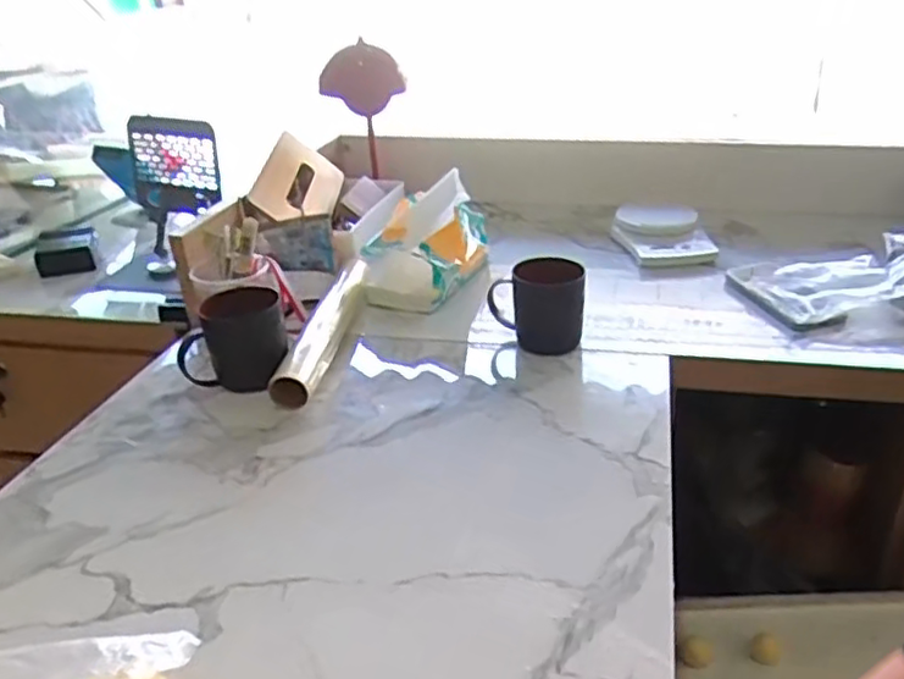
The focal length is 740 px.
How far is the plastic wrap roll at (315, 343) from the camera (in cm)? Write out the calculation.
Opposite edges: (364, 263), (276, 405)
Physical size: about 20.2 cm
Apparent size = sqrt((364 - 276)^2 + (405 - 263)^2) = 167 px
Distance from the camera = focal length * physical size / apparent size = 740 * 20.2 / 167 = 89.5 cm
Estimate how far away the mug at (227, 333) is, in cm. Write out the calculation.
Opposite edges: (177, 350), (289, 350)
Physical size: about 12.0 cm
Apparent size = 289 - 177 = 112 px
Distance from the camera = focal length * physical size / apparent size = 740 * 12.0 / 112 = 79.3 cm
